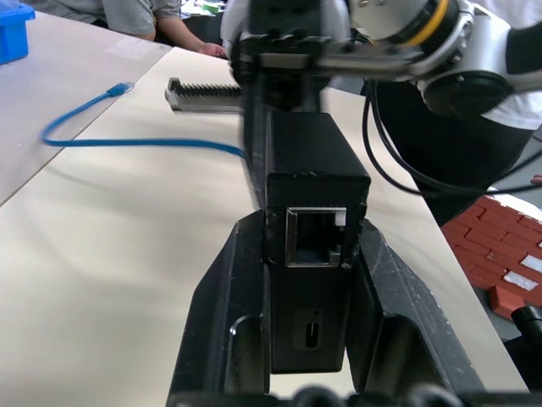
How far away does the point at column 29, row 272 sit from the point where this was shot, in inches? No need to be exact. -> 8in from the camera.
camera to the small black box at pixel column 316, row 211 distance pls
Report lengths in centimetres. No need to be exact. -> 7cm or so.
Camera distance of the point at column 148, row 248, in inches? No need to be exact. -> 10in or so.
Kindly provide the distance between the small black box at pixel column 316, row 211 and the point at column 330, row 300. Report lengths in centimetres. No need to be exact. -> Somewhere around 2cm.
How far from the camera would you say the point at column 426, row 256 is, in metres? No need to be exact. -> Approximately 0.32m.
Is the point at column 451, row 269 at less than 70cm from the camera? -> Yes.
